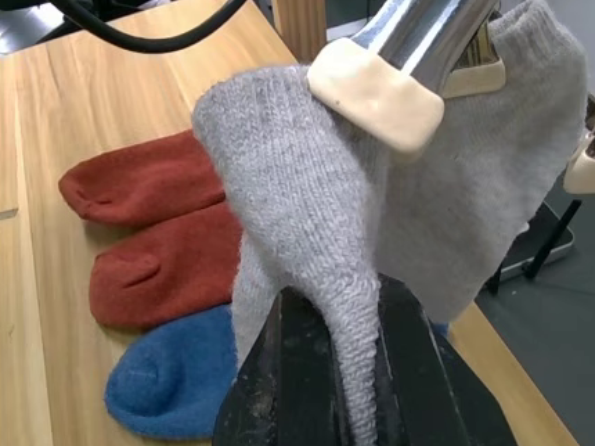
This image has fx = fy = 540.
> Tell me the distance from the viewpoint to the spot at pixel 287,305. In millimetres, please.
Around 75 mm
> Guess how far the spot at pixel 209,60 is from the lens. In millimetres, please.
Around 484 mm
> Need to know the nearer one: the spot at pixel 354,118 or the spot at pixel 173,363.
The spot at pixel 354,118
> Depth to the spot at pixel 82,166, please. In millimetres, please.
Around 369 mm
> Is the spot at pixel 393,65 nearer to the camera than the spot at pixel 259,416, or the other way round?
The spot at pixel 259,416
